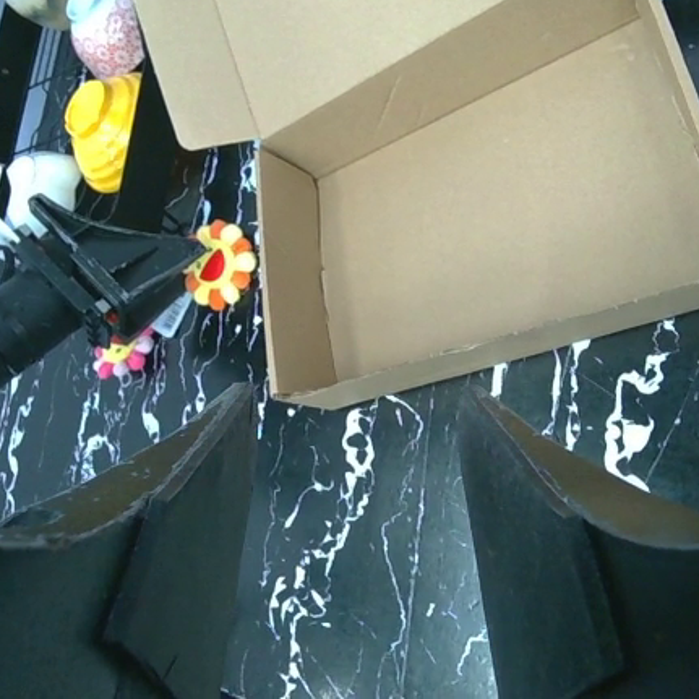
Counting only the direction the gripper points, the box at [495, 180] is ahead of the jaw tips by 9.6 inches.
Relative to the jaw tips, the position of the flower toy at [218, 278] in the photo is higher.
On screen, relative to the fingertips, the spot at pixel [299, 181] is higher.
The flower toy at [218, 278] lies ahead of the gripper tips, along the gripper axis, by 10.7 inches.
